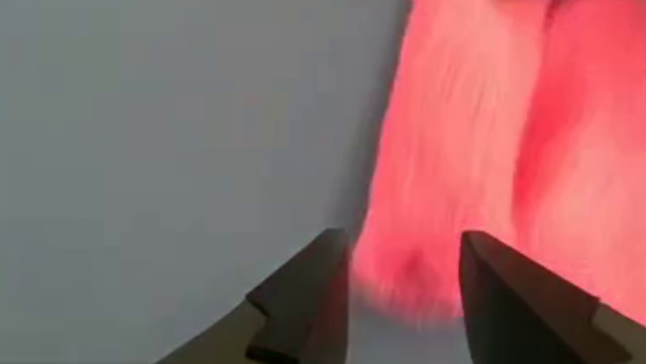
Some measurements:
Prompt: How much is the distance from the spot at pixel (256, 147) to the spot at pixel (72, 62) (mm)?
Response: 64

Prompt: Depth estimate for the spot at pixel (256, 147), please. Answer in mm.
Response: 178

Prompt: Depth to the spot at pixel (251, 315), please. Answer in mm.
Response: 70

